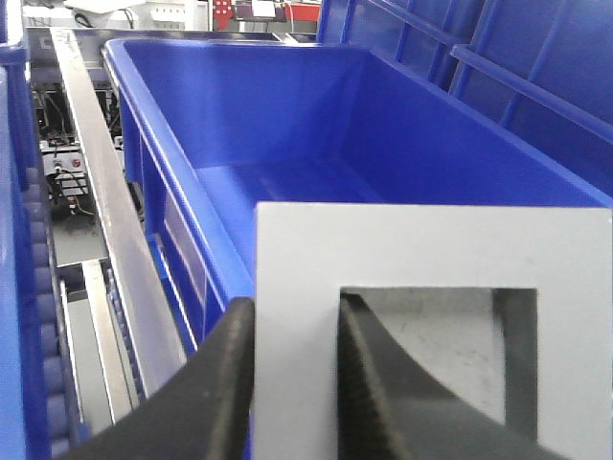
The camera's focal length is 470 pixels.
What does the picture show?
A close view into a large blue container with nothing visible inside, with a pale grey gripper-like part in front and metal rails to the left.
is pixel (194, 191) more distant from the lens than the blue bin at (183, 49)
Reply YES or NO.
NO
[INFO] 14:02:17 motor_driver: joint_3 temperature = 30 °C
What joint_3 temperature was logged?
The logged joint_3 temperature was 30 °C.
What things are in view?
Blue containers, metal rails, a pale grey gripper-like part
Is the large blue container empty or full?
It looks empty
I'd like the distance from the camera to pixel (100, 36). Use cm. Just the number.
95.7
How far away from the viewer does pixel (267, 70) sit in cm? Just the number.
59.0
